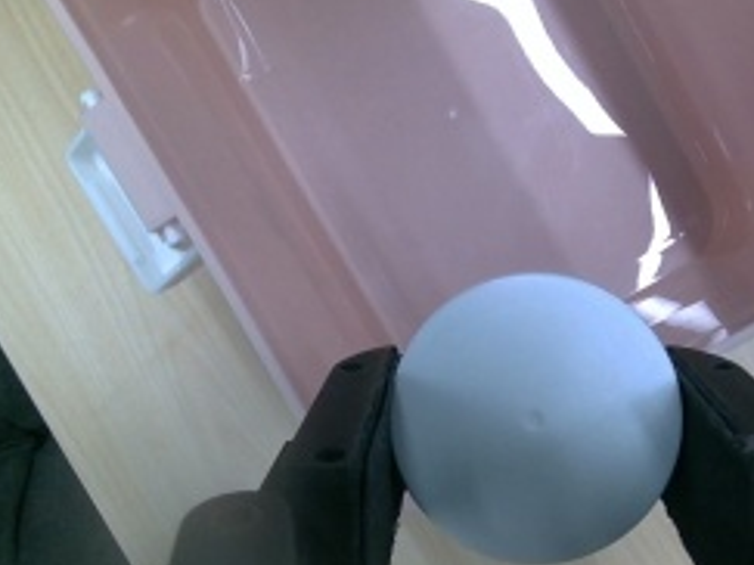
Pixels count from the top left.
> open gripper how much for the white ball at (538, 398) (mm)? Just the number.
38
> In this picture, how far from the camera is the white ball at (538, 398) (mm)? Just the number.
89
